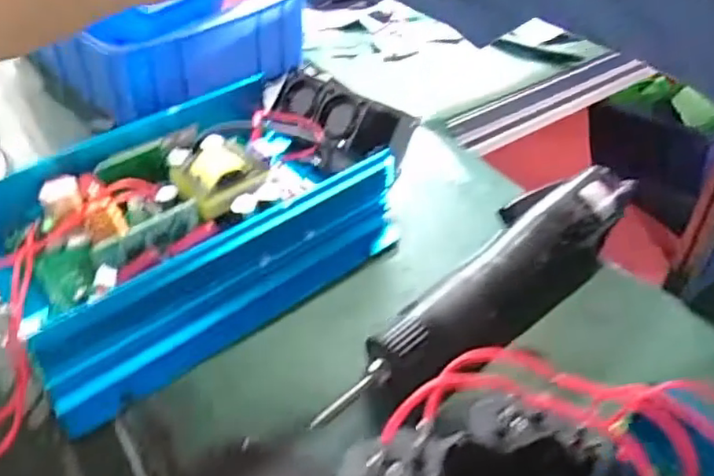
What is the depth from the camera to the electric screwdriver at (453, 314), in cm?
32.9
